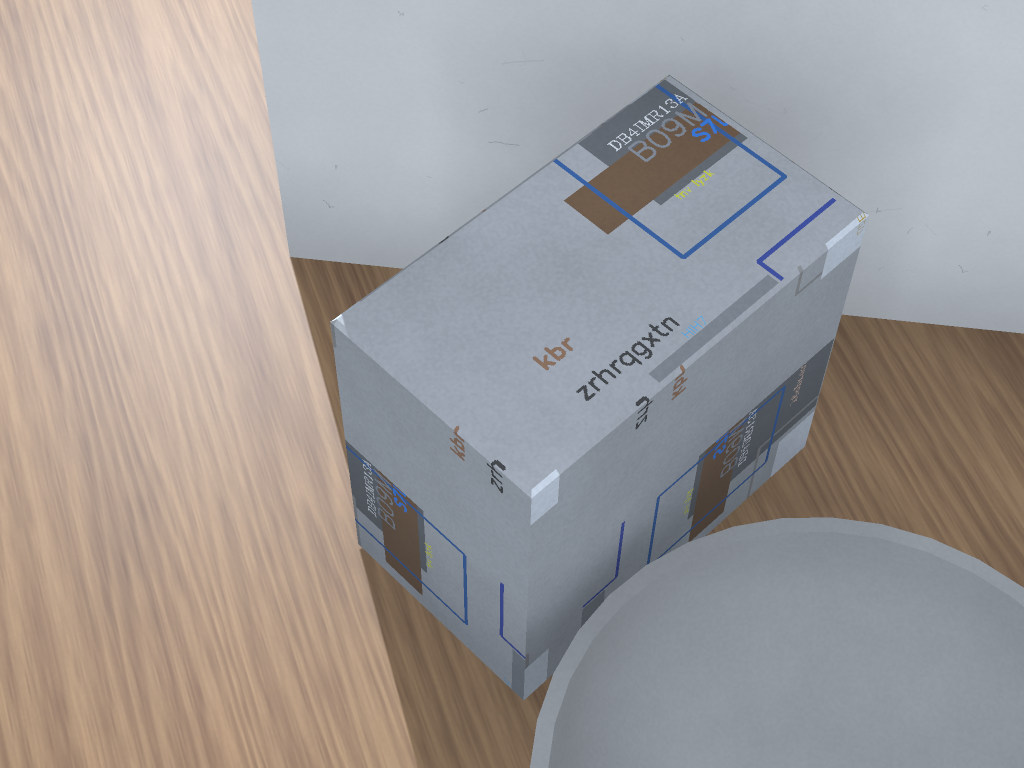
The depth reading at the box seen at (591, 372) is 27.1cm.
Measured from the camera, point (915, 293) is 36.3cm away.
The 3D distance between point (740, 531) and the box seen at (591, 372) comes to 5.4cm.
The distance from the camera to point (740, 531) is 30.7cm.
